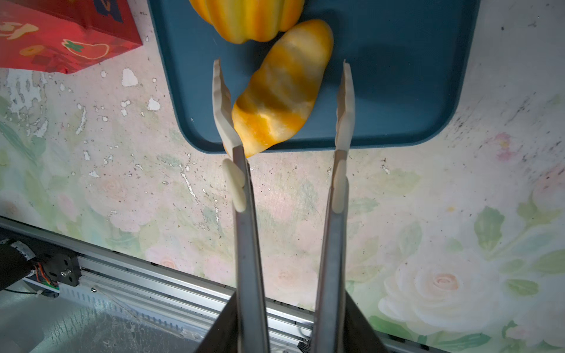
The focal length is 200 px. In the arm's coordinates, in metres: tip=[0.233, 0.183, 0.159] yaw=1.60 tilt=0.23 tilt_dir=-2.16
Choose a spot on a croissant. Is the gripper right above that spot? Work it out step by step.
Croissant: at (281, 91)
Where the gripper would land: (308, 187)
Offset right in the picture ~ -0.019 m
Offset up in the picture ~ 0.093 m
Picture right, in the arm's axes = (cos(yaw), sin(yaw)) = (cos(1.60), sin(1.60)) = (-0.029, 1.000)
Picture up, in the arm's axes = (-sin(yaw), cos(yaw)) = (-1.000, -0.029)
Move = offset right * picture right + offset up * picture up = -0.019 * (-0.029, 1.000) + 0.093 * (-1.000, -0.029) = (-0.092, -0.022) m
Target = tip + move = (0.233, 0.183) + (-0.092, -0.022) = (0.141, 0.161) m
Distance to move = sqrt((-0.092)**2 + (-0.022)**2) = 0.095 m
Lined up (within 0.02 m)? 0.095 >= 0.02, so no
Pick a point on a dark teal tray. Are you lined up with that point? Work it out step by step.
Dark teal tray: at (397, 76)
Where the gripper would land: (308, 187)
Offset right in the picture ~ 0.077 m
Offset up in the picture ~ 0.106 m
Picture right, in the arm's axes = (cos(yaw), sin(yaw)) = (cos(1.60), sin(1.60)) = (-0.029, 1.000)
Picture up, in the arm's axes = (-sin(yaw), cos(yaw)) = (-1.000, -0.029)
Move = offset right * picture right + offset up * picture up = 0.077 * (-0.029, 1.000) + 0.106 * (-1.000, -0.029) = (-0.108, 0.074) m
Target = tip + move = (0.233, 0.183) + (-0.108, 0.074) = (0.125, 0.257) m
Distance to move = sqrt((-0.108)**2 + 0.074**2) = 0.131 m
Lined up (within 0.02 m)? 0.131 >= 0.02, so no
